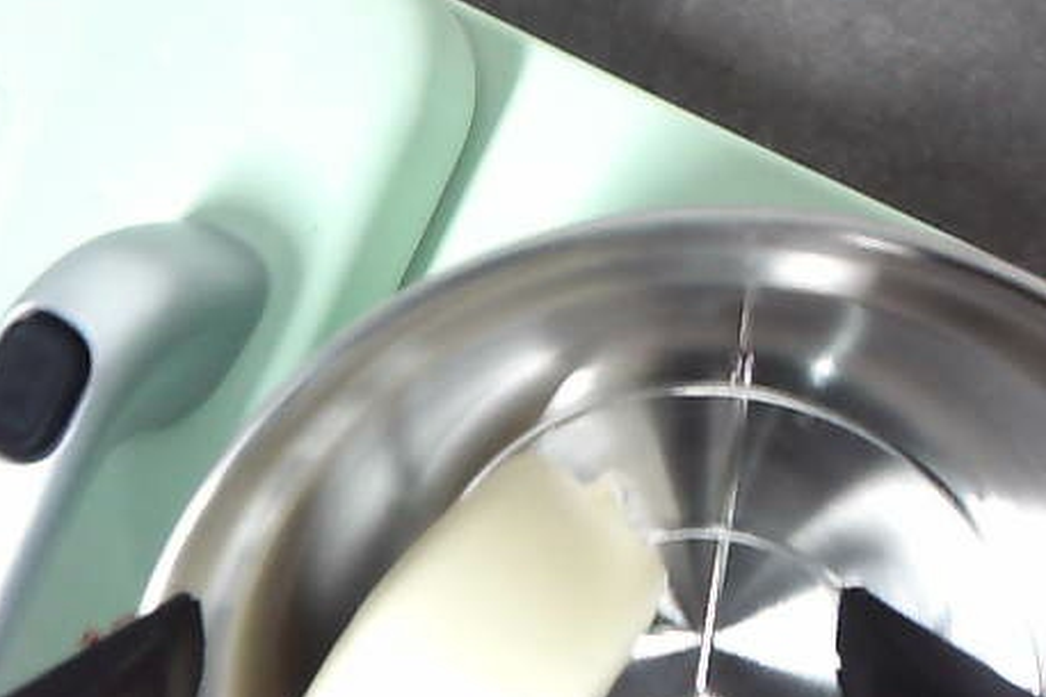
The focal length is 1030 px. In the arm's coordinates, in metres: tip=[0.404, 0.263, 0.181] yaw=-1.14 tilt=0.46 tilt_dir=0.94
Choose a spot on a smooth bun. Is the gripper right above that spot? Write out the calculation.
Smooth bun: at (476, 670)
Where the gripper would land: (556, 598)
Error right in the picture ≈ -0.011 m
Error up in the picture ≈ -0.009 m
Picture right, in the arm's axes = (cos(yaw), sin(yaw)) = (cos(-1.14), sin(-1.14)) = (0.418, -0.909)
Picture up, in the arm's axes = (-sin(yaw), cos(yaw)) = (0.909, 0.418)
Move = error right × picture right + error up × picture up = -0.011 × (0.418, -0.909) + (-0.009) × (0.909, 0.418) = (-0.013, 0.006) m
Target = tip + move = (0.404, 0.263) + (-0.013, 0.006) = (0.391, 0.269) m
Distance to move = √((-0.013)² + 0.006²) = 0.014 m
Lined up (within 0.02 m)? 0.014 < 0.02, so yes
